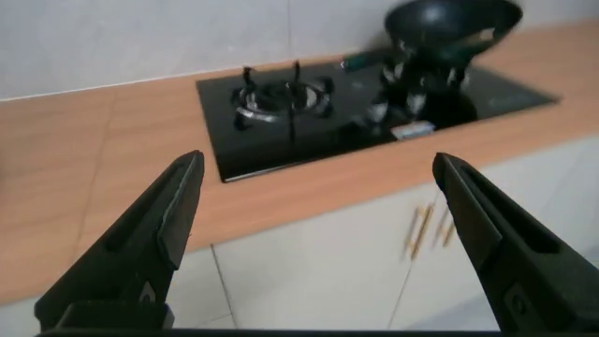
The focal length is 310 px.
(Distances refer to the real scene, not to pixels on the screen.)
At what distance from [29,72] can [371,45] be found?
92.3 centimetres

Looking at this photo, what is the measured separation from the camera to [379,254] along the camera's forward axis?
0.625 metres

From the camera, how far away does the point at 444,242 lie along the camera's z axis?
0.672m

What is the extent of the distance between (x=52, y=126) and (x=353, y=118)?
0.596m

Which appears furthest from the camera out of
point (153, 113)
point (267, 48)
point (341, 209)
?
point (267, 48)

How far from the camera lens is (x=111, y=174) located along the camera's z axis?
484 millimetres

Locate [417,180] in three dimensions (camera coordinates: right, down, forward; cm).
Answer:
(18.9, 1.9, 47.9)

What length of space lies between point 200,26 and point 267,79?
231 millimetres

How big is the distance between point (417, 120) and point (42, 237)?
0.635 metres

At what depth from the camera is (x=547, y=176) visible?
63.7 centimetres

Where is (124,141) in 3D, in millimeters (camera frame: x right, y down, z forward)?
(-315, -48, 555)

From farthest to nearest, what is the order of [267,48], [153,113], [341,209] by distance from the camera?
1. [267,48]
2. [153,113]
3. [341,209]

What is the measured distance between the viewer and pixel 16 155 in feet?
1.724

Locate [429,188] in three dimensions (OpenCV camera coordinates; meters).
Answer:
(0.217, 0.034, 0.502)

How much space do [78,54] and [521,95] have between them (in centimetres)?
102.9

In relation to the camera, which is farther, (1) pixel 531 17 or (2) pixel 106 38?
(1) pixel 531 17

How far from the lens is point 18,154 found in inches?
20.78

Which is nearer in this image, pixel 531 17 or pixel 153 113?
pixel 153 113

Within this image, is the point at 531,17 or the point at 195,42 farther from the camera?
the point at 531,17

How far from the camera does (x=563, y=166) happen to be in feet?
2.078

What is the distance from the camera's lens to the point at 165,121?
610mm

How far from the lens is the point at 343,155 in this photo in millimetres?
523

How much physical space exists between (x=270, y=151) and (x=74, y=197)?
0.987 ft
